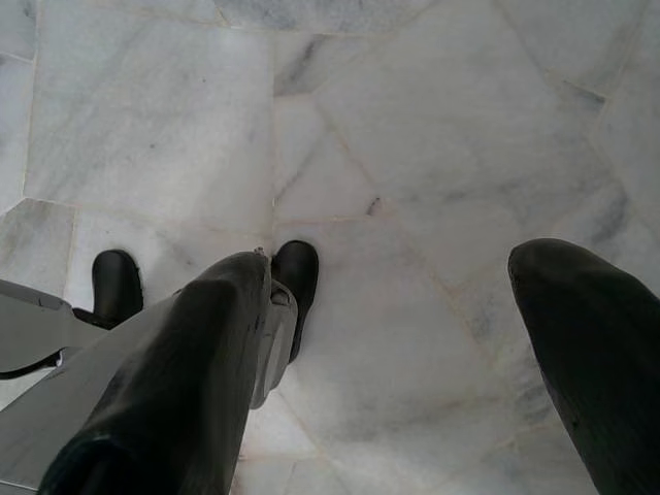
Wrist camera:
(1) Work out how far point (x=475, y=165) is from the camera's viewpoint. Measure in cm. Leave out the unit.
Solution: 64.1
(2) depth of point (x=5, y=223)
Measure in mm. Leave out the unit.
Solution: 674
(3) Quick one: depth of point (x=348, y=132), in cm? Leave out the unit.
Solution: 64.5
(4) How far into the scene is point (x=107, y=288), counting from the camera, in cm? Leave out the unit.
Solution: 62.8
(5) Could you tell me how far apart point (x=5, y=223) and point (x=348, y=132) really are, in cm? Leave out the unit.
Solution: 57.1
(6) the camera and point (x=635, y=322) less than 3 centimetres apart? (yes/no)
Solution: no
